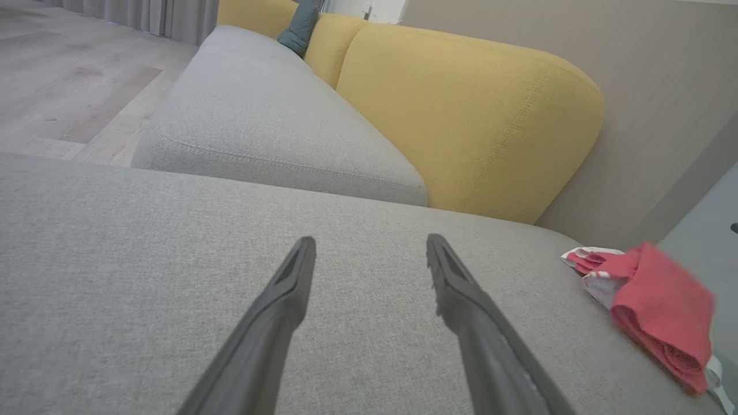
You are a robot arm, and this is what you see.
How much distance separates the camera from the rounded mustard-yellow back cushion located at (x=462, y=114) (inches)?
26
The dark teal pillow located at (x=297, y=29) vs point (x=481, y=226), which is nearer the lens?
point (x=481, y=226)
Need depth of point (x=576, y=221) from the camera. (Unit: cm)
70
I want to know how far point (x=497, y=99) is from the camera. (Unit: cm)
57
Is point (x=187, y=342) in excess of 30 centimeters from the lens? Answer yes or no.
no
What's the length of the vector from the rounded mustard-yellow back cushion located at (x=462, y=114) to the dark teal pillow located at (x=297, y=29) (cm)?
187
